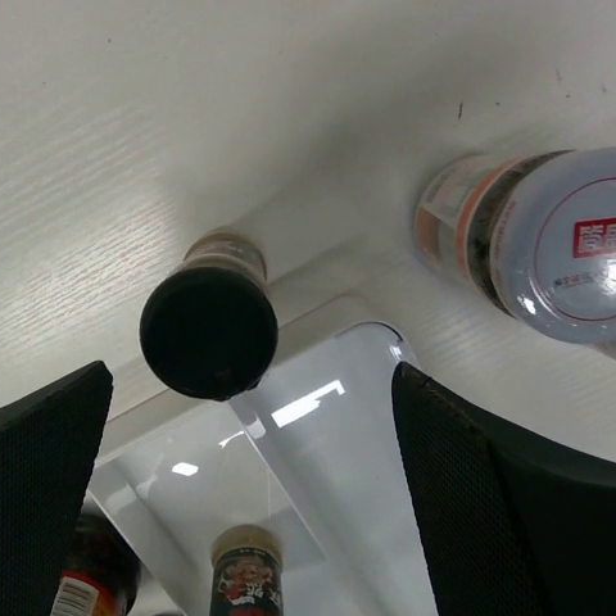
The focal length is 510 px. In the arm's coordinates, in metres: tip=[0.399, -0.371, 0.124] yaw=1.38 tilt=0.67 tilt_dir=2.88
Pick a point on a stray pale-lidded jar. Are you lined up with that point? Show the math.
Stray pale-lidded jar: at (564, 236)
Spot straight below the gripper: (247, 368)
Offset right in the image ≈ 0.097 m
Offset up in the image ≈ 0.038 m
Image right, in the arm's axes = (cos(yaw), sin(yaw)) = (cos(1.38), sin(1.38)) = (0.190, 0.982)
Image up, in the arm's axes = (-sin(yaw), cos(yaw)) = (-0.982, 0.190)
Move = offset right × image right + offset up × image up = 0.097 × (0.190, 0.982) + 0.038 × (-0.982, 0.190) = (-0.019, 0.102) m
Target = tip + move = (0.399, -0.371) + (-0.019, 0.102) = (0.380, -0.269) m
Length of the move = √((-0.019)² + 0.102²) = 0.104 m
Lined up (within 0.02 m)? 0.104 ≥ 0.02, so no
